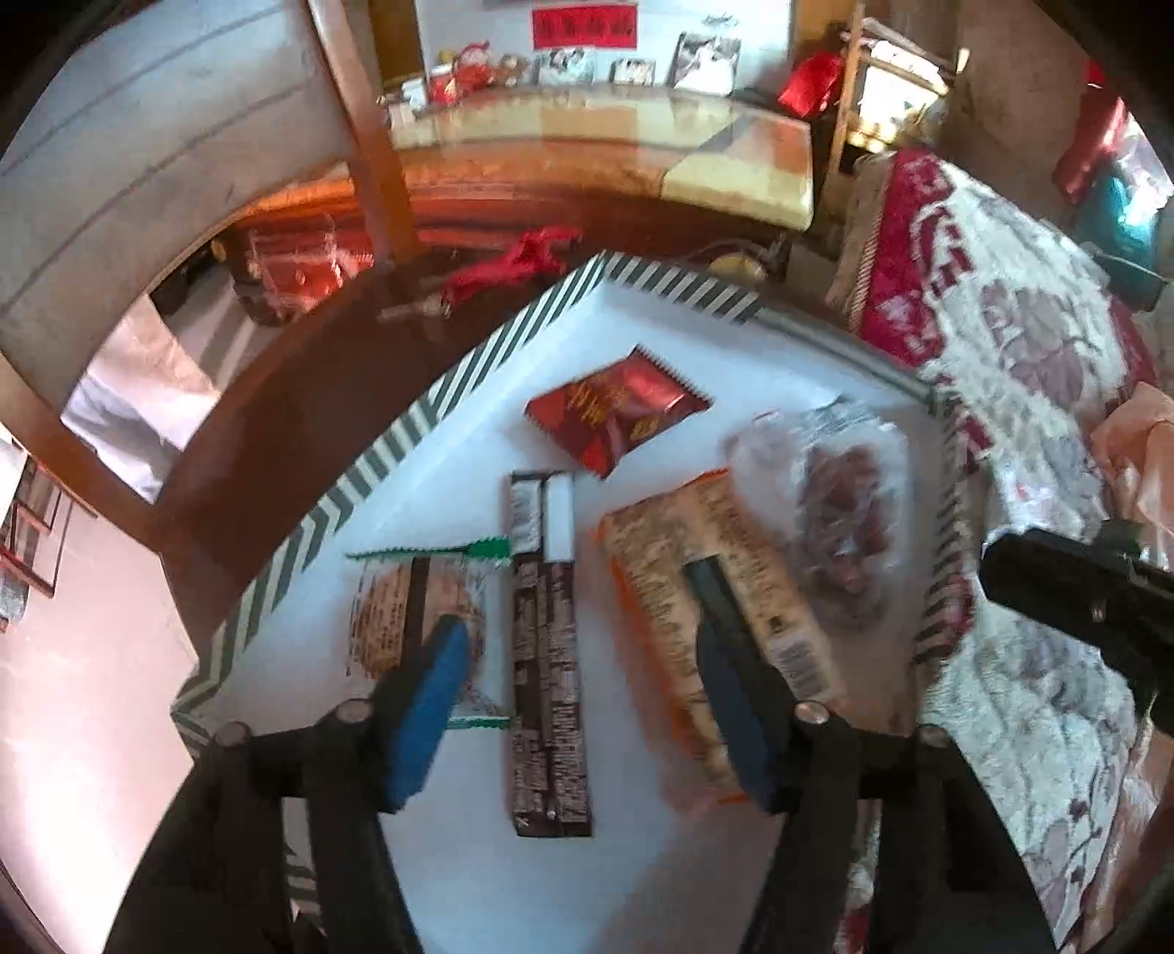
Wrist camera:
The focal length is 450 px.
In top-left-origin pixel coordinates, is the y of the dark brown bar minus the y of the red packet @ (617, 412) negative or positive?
positive
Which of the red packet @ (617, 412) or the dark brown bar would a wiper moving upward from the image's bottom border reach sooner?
the dark brown bar
